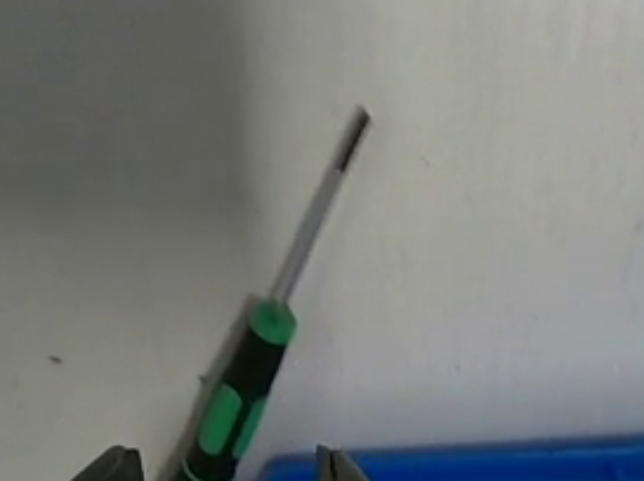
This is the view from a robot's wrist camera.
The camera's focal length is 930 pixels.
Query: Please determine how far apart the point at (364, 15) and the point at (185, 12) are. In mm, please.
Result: 30
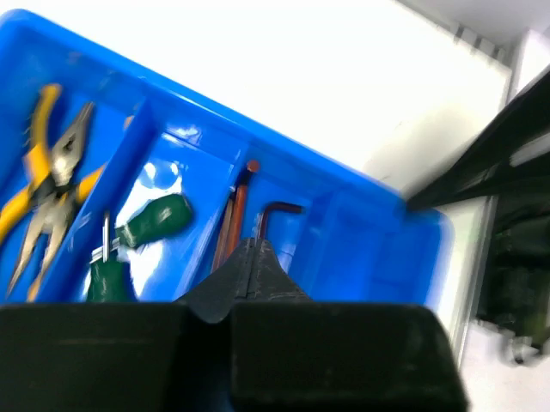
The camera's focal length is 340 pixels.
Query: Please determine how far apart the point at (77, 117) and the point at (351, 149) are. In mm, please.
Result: 255
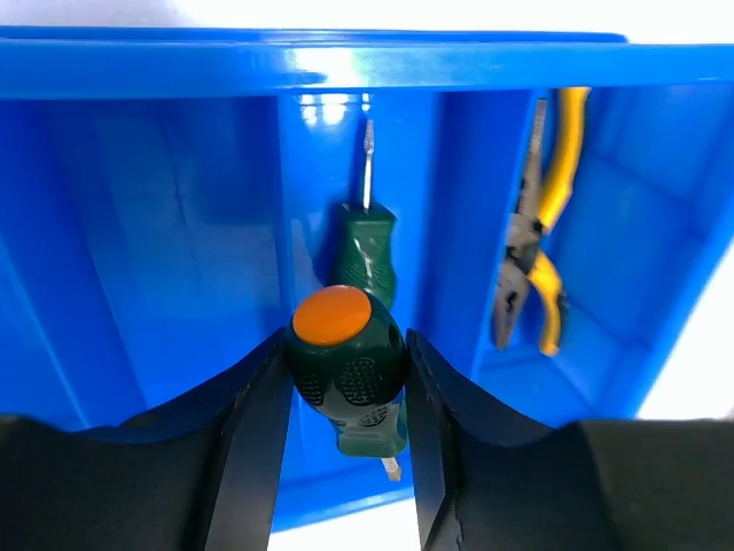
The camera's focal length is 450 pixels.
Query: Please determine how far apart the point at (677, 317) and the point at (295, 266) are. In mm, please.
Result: 176
